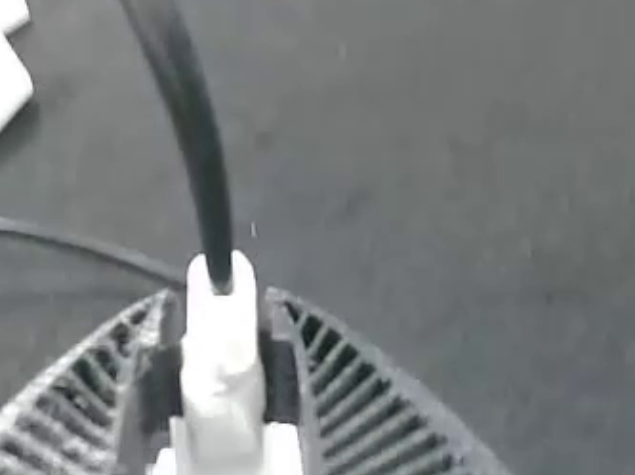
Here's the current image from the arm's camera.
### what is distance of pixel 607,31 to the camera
0.304m

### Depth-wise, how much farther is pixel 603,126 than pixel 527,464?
0.071m

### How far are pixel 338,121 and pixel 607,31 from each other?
0.100m

